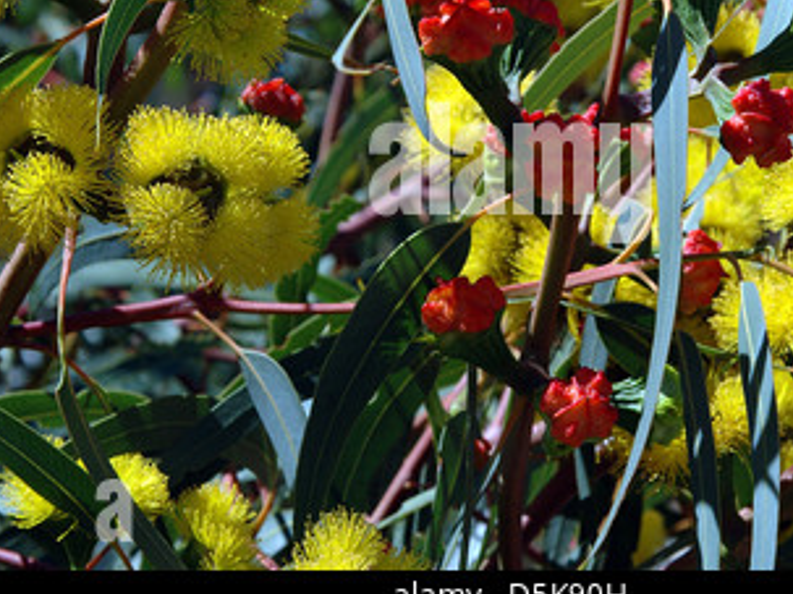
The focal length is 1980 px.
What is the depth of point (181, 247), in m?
0.573
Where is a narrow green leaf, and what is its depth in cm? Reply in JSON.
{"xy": [668, 228], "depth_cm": 52.8}
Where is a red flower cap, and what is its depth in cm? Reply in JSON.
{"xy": [563, 155], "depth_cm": 57.7}
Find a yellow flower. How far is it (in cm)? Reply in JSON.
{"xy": [215, 197], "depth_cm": 59.1}
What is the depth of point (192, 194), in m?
0.575
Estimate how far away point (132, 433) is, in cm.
67.1
